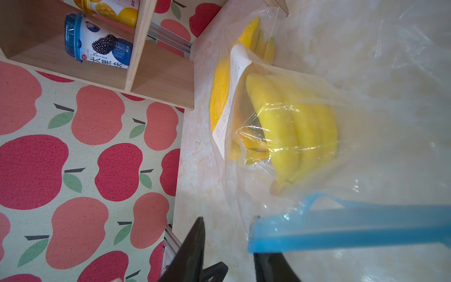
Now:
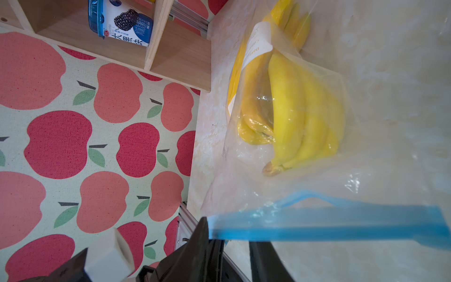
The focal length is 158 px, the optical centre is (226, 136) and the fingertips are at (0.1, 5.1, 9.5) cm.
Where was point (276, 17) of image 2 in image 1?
[246, 41]
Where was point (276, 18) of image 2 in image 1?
[247, 41]
